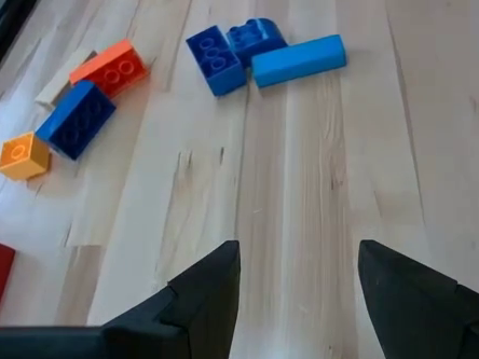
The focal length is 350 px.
### How far does the orange block at pixel (115, 69) lie from the point of view of this shot (cm)? Number only.
32.5

### Give an estimate of the overall length of the light blue bar at pixel (302, 59). Measure in cm. Number only.
7.5

### What width must the gripper clear to close on the light blue bar at pixel (302, 59) (cm)? Number only.
2.6

